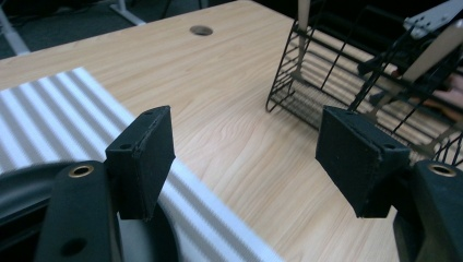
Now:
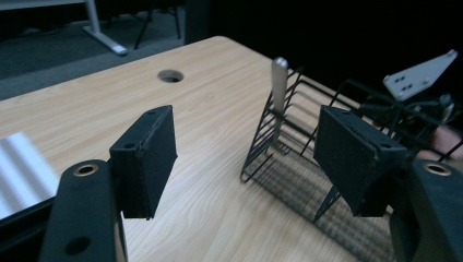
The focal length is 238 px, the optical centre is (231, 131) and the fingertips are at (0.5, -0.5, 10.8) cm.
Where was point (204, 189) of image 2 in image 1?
[235, 114]
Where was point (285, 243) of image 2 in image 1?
[305, 156]
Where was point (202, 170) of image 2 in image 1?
[232, 101]
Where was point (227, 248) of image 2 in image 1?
[255, 155]
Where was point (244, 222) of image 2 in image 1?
[269, 139]
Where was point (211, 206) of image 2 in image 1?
[240, 126]
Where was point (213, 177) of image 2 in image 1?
[242, 106]
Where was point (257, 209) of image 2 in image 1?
[280, 131]
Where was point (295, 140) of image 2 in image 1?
[315, 76]
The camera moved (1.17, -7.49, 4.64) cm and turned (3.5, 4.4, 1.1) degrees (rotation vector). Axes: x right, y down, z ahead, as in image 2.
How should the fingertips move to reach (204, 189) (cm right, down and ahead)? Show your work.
In image 1: (235, 114)
Lens distortion: small
Corrected for the turn = (235, 114) rotated by (-3.5, -4.4, -1.1) degrees = (217, 129)
Disparity in y = 129 - 189 = -60 px
Pixels from centre = 129 - 131 = -2 px
Depth = (focal length * move down - pixels from centre * move ahead) / disparity = (238 * (-7.49) - (-2) * 4.64) / (-60) = (-1782.62 - (-9.28)) / (-60) = -1773.34 / (-60) = 29.6 cm
Right of the camera = (x - centre x) * depth / focal length = (204 - 231) * 29.6 / 238 = -3.4 cm
Down from the camera = (y - centre y) * depth / focal length = (189 - 131) * 29.6 / 238 = 7.2 cm
Offset = (right, down, depth) - fingertips = (-3.4, 7.2, 29.6) - (0.5, -0.5, 10.8) = (-3.9, 7.7, 18.8) cm
Would closing now pinch that exact spot? no
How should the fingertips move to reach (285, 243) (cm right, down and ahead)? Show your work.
In image 1: (305, 156)
Lens distortion: small
Corrected for the turn = (305, 156) rotated by (-3.5, -4.4, -1.1) degrees = (286, 169)
Disparity in y = 169 - 243 = -74 px
Pixels from centre = 169 - 131 = 38 px
Depth = (focal length * move down - pixels from centre * move ahead) / disparity = (238 * (-7.49) - 38 * 4.64) / (-74) = (-1782.62 - 176.32) / (-74) = -1958.94 / (-74) = 26.5 cm
Right of the camera ≈ 6.0 cm
Down from the camera ≈ 12.7 cm
Offset = (right, down, depth) - fingertips = (6.0, 12.7, 26.5) - (0.5, -0.5, 10.8) = (5.5, 13.2, 15.7) cm
Would closing now pinch that exact spot? no
